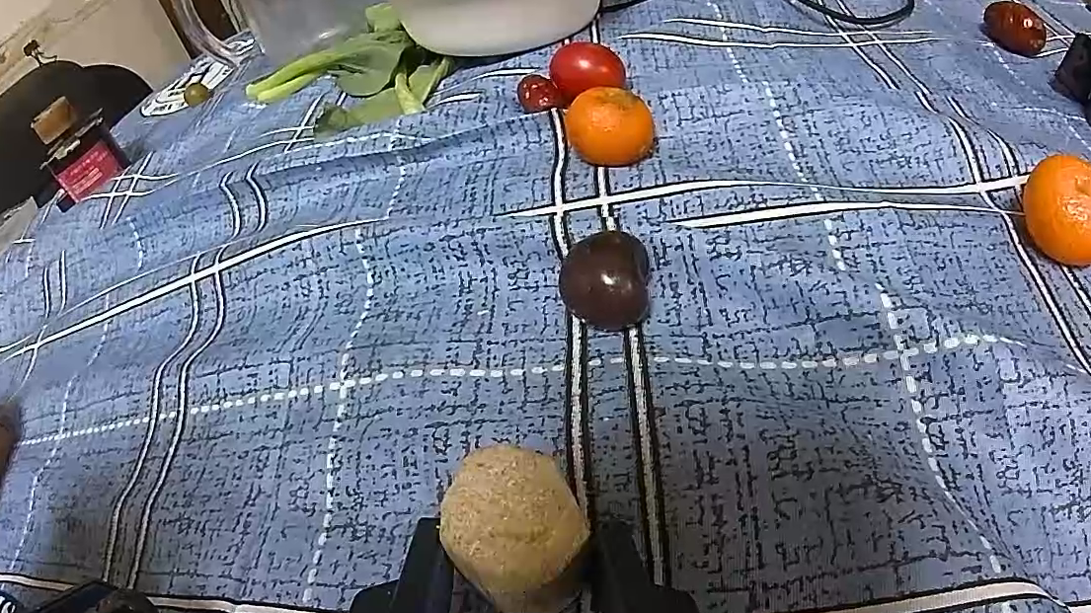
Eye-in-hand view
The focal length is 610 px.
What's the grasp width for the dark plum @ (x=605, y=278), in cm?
That'd be about 2.5cm.
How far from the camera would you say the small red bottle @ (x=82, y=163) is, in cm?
I'd estimate 35.2cm.
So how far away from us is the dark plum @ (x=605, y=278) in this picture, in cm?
15.7cm, roughly.
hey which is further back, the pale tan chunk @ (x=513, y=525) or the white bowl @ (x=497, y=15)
That's the white bowl.
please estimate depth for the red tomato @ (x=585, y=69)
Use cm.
Roughly 23.0cm from the viewpoint.
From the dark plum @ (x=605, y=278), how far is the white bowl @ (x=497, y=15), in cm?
Estimated: 19.3cm.
